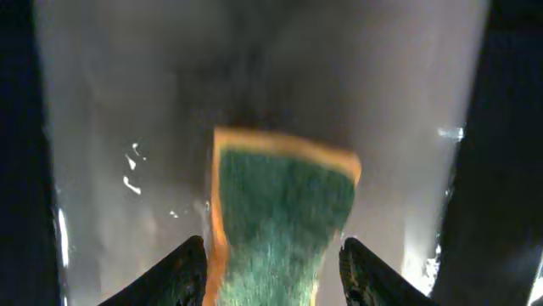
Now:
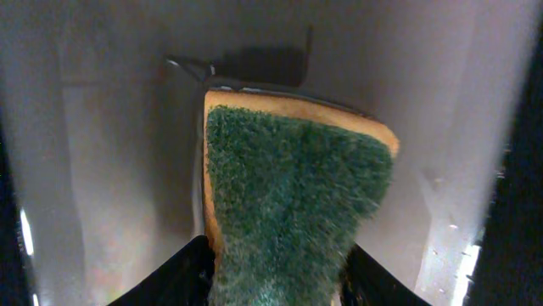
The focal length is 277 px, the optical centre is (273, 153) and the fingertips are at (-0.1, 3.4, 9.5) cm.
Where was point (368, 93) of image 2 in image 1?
[339, 126]
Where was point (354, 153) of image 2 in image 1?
[326, 181]
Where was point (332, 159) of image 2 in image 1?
[310, 186]
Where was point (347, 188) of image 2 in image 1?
[321, 208]
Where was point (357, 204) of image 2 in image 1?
[328, 219]
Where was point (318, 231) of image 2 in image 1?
[300, 241]
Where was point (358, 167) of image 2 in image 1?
[329, 191]
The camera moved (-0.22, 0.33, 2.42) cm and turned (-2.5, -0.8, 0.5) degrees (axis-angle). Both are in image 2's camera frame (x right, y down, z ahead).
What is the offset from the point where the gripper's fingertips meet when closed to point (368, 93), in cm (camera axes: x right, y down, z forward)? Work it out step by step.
Same point in image 1: (339, 126)
Lens distortion: small
Without the rotation = (339, 126) rotated by (2.5, 0.8, -0.5) degrees = (343, 113)
Parallax in x = 343 - 368 = -25 px
Pixels from centre = 343 - 273 = 70 px
Depth = (focal length × move right - pixels from centre × move ahead) / parallax = (277 × (-0.22) - 70 × 2.42) / (-25) = (-60.94 - 169.4) / (-25) = -230.34 / (-25) = 9.2 cm
Right of the camera = (x - centre x) × depth / focal length = (368 - 273) × 9.2 / 277 = 3.2 cm
Down from the camera = (y - centre y) × depth / focal length = (93 - 153) × 9.2 / 277 = -2.0 cm
Offset = (right, down, depth) - fingertips = (3.2, -2.0, 9.2) - (-0.1, 3.4, 9.5) = (3.3, -5.4, -0.3) cm
Between the fingers? no
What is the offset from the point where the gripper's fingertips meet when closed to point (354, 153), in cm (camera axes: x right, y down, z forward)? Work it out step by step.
Same point in image 1: (326, 181)
Lens distortion: small
Without the rotation = (326, 181) rotated by (2.5, 0.8, -0.5) degrees = (330, 168)
Parallax in x = 330 - 354 = -24 px
Pixels from centre = 330 - 273 = 57 px
Depth = (focal length × move right - pixels from centre × move ahead) / parallax = (277 × (-0.22) - 57 × 2.42) / (-24) = (-60.94 - 137.94) / (-24) = -198.88 / (-24) = 8.3 cm
Right of the camera = (x - centre x) × depth / focal length = (354 - 273) × 8.3 / 277 = 2.4 cm
Down from the camera = (y - centre y) × depth / focal length = (153 - 153) × 8.3 / 277 = 0.0 cm
Offset = (right, down, depth) - fingertips = (2.4, 0.0, 8.3) - (-0.1, 3.4, 9.5) = (2.5, -3.4, -1.2) cm
Between the fingers? no
